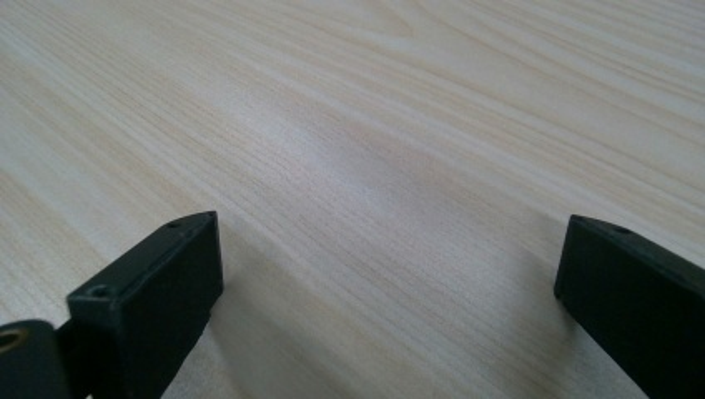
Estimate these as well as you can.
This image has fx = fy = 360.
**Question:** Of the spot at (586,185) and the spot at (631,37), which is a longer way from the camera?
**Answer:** the spot at (631,37)

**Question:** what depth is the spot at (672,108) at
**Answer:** 13 centimetres

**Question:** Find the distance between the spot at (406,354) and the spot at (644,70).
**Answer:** 14 centimetres

